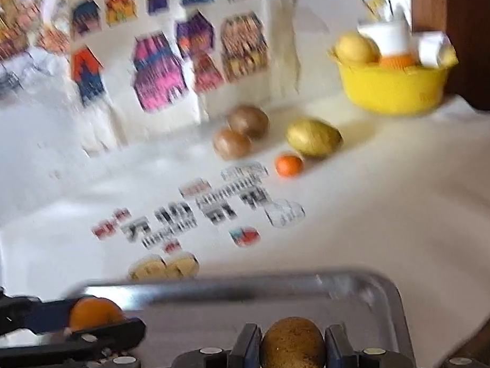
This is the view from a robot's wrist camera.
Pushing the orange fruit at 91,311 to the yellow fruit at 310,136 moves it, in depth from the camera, farther
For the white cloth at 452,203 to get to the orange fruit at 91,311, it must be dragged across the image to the left.
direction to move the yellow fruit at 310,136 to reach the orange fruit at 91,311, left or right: left
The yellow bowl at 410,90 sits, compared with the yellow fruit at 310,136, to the right in the photo.
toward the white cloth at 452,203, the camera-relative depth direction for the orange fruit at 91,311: farther
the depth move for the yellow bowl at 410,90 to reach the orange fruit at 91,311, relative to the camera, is closer
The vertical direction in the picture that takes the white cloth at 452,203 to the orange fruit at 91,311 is down.
